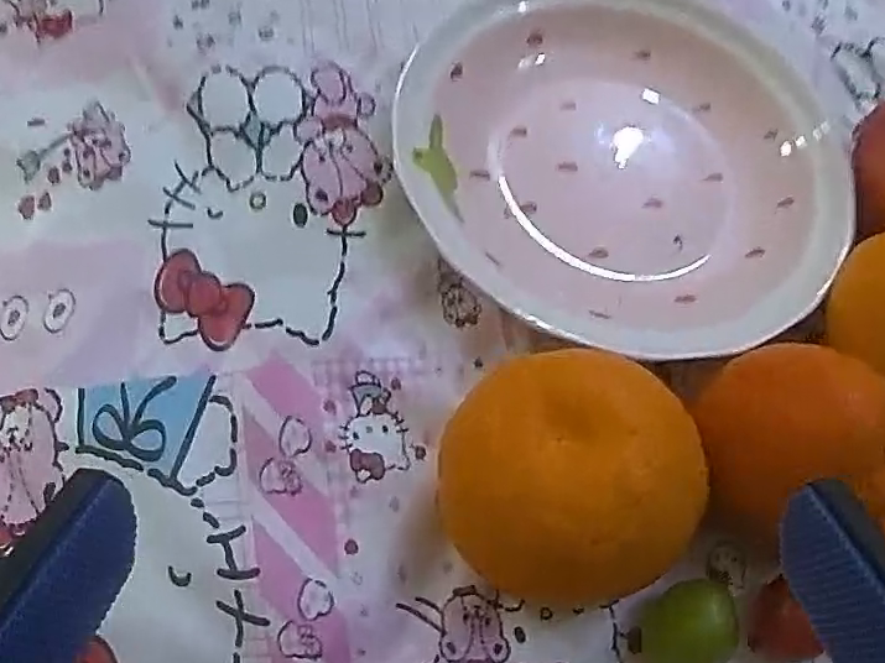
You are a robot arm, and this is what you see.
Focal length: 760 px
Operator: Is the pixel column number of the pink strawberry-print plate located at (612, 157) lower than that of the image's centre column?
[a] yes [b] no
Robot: [b]
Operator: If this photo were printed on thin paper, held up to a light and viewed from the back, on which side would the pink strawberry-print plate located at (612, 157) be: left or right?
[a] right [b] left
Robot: [b]
